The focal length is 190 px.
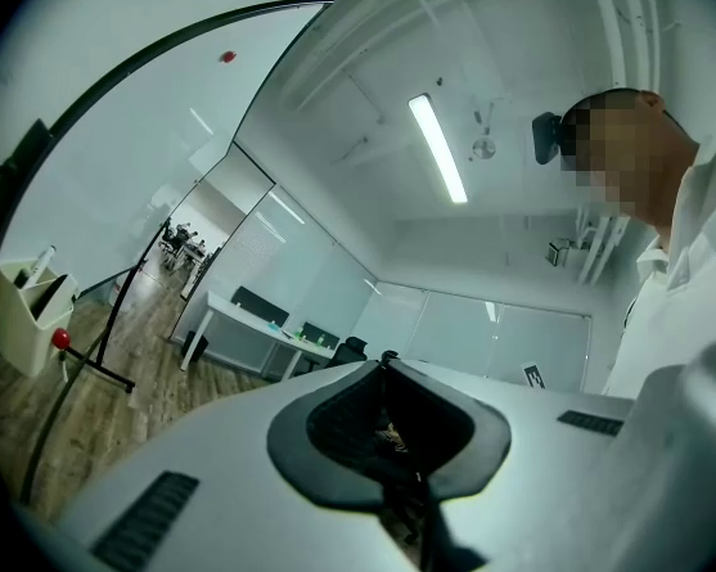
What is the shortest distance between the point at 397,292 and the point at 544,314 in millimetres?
2267

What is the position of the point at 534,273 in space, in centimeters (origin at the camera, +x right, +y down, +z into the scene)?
(235.5, -12.7, 199.9)

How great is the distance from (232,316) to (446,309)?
271.1cm

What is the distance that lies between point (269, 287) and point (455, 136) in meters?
3.010

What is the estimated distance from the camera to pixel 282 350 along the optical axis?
275.0 centimetres

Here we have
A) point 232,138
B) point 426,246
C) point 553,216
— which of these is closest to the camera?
point 232,138

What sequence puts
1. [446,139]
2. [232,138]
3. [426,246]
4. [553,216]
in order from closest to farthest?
[232,138], [446,139], [553,216], [426,246]

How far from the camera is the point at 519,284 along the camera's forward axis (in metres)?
2.089

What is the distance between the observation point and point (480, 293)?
2.429m

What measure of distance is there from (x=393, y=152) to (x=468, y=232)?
5.981 feet

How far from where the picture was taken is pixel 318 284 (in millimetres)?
3001

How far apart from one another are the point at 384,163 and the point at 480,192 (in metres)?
1.504

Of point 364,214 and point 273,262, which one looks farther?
point 364,214

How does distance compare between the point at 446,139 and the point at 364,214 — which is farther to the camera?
the point at 364,214

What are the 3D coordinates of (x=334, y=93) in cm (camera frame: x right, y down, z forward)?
(-37.3, -247.8, 183.1)

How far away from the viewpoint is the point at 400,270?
356.3 cm

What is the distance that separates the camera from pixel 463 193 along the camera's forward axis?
5.326ft

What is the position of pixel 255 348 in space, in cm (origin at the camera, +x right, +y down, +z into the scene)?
(-142.0, 87.9, 251.8)

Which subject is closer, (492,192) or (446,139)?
(446,139)

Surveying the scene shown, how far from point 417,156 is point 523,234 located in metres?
2.005

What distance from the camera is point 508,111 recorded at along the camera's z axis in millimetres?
1105

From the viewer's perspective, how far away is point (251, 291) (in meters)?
2.373

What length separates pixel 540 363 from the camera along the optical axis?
1591mm
